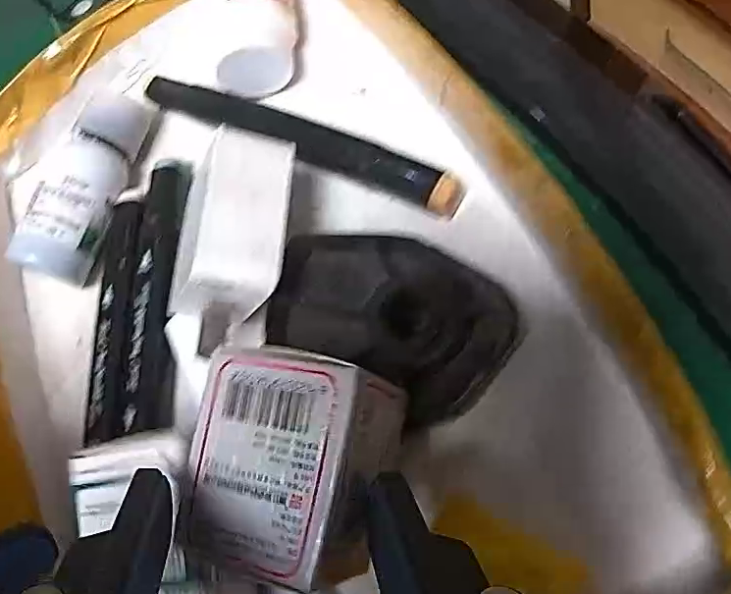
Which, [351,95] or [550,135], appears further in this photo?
[351,95]

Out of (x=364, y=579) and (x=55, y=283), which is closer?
(x=364, y=579)

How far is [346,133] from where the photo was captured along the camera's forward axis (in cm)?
19.4

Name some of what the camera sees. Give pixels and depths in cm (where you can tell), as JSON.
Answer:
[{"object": "green-label box", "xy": [117, 478]}, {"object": "long black tube", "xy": [303, 139]}, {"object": "pink-bordered box", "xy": [274, 459], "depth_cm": 11.2}]

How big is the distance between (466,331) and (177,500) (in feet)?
0.27

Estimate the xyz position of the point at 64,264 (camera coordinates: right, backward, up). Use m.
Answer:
(-0.109, -0.201, 0.013)

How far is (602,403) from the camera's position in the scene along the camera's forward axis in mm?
154

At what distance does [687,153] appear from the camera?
0.574 feet

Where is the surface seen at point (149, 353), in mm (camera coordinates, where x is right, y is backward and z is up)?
(-70, -187, -18)

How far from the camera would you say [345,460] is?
0.11 m

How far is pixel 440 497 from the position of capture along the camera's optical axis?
0.521 feet

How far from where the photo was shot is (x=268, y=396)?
0.12m

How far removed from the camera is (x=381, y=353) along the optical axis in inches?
6.18

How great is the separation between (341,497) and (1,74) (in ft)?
1.15

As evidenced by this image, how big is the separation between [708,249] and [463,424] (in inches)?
3.59

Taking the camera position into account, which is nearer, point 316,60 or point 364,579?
point 364,579

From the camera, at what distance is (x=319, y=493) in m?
0.11

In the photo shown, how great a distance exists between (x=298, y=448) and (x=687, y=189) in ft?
0.47
